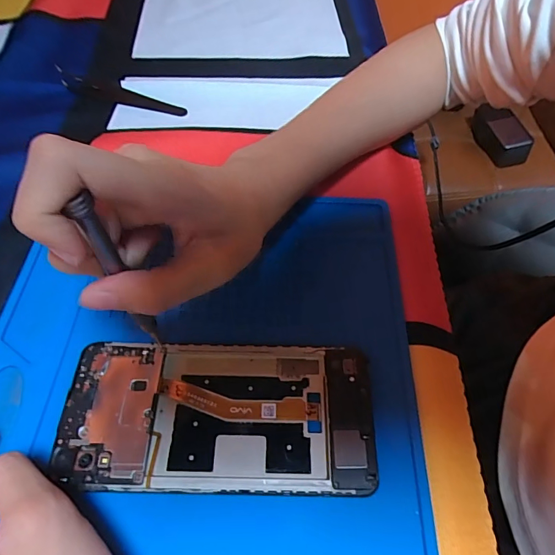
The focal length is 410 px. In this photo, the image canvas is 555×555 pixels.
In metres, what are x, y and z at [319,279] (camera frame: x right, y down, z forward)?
(0.026, 0.001, 0.249)

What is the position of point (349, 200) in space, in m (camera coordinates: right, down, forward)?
(0.050, -0.053, 0.285)

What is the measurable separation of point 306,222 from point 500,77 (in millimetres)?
169

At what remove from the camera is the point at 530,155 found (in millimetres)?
725

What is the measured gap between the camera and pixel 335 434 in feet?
0.640

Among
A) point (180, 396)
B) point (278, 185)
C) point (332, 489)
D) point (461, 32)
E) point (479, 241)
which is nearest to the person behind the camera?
point (332, 489)

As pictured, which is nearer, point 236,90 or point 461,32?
point 461,32

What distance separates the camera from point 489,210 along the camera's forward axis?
573 millimetres

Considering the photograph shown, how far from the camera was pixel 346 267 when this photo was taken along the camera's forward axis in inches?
9.97

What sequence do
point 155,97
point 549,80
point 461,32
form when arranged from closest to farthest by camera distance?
point 549,80, point 461,32, point 155,97

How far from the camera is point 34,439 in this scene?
0.646 ft

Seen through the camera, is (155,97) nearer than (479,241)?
Yes

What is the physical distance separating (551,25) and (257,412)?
0.283 m

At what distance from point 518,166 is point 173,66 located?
637mm

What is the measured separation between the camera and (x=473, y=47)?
0.291 m

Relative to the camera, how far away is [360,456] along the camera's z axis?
0.189 meters

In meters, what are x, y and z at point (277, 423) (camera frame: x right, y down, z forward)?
(0.000, 0.072, 0.202)

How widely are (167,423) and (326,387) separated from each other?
0.264 feet

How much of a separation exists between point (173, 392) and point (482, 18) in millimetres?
315

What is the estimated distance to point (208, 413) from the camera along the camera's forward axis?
0.204 meters

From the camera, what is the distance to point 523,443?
0.299 m

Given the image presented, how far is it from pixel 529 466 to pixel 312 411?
0.192m

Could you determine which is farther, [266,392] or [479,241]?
[479,241]
